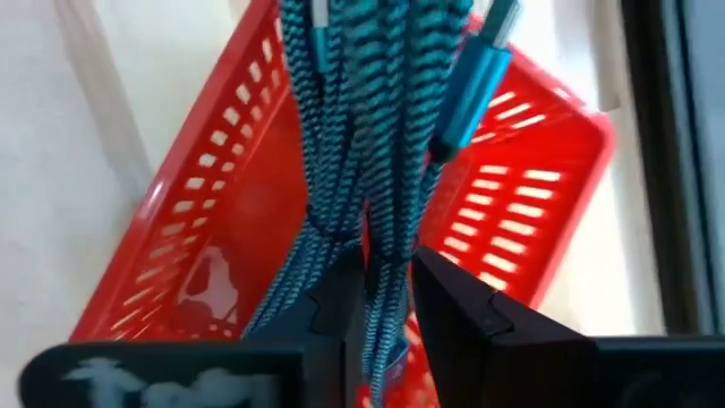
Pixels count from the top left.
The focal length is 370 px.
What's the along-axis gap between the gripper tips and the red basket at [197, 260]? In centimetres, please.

Estimated 2.4 cm.

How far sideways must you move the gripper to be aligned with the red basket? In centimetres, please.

About 7.1 cm to the left, I think.

